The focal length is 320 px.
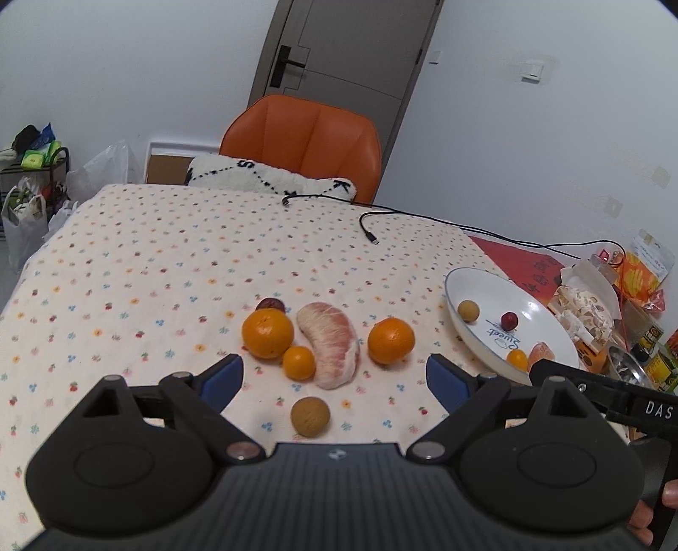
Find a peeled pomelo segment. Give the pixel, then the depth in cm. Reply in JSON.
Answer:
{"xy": [332, 350], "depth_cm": 24.3}

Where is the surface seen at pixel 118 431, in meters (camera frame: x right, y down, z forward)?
(-0.052, 0.036, 0.054)

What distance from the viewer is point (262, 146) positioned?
2.861 ft

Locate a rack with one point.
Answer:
(59, 164)

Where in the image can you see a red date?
(271, 305)

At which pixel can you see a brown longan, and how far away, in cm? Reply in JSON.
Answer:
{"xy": [310, 416], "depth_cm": 18.3}

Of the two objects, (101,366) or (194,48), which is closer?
(101,366)

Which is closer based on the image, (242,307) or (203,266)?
(242,307)

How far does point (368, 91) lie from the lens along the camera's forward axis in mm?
1556

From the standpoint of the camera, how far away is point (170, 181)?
1406 millimetres

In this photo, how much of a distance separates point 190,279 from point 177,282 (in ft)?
0.05

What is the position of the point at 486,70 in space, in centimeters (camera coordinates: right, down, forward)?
(66.4, -93.0, 108.9)

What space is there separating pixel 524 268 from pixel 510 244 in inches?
6.06

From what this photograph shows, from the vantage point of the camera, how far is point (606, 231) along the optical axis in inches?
26.91

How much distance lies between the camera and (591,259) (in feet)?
1.59

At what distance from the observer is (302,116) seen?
0.88 m

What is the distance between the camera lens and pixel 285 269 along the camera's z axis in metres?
0.35

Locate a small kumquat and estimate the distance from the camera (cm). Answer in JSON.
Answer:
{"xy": [299, 362], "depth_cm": 22.1}

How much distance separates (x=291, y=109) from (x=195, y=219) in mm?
651

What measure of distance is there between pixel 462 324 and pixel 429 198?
1311 mm

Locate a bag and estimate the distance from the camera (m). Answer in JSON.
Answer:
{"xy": [589, 313], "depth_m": 0.416}

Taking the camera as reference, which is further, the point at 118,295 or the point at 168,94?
the point at 168,94

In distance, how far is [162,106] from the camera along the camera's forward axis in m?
1.25
